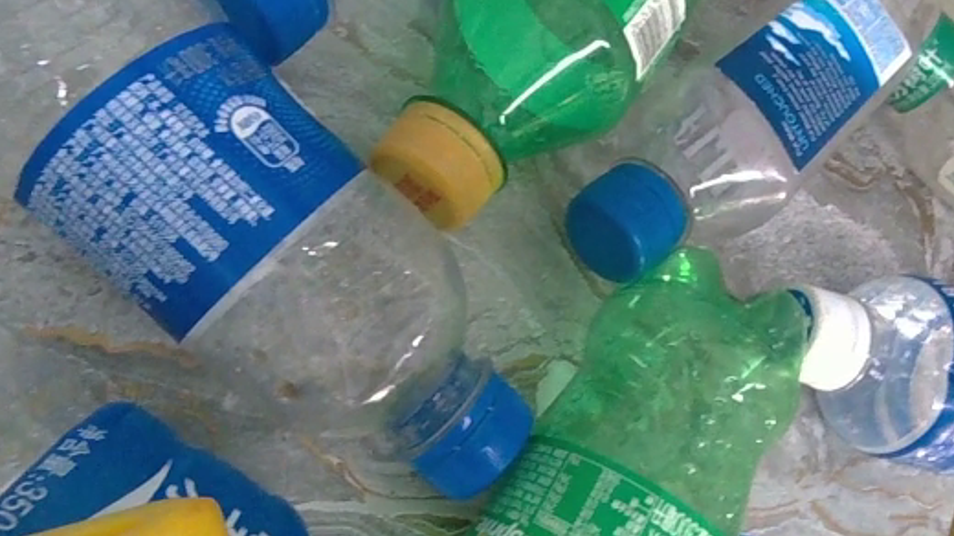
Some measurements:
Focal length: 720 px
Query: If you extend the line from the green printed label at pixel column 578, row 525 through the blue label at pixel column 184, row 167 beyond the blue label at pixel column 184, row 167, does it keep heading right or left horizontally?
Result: Left
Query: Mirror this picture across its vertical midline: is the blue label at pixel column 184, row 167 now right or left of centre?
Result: Right
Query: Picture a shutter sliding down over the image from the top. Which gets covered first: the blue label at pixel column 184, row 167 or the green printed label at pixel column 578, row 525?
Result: The blue label
